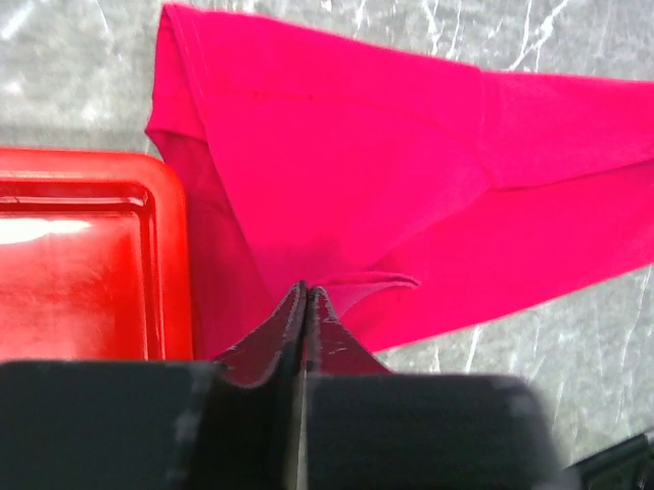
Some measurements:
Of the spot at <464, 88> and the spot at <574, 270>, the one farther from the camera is the spot at <574, 270>.
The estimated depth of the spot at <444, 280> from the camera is 32.3 cm.
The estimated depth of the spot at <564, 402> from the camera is 39.2 cm.
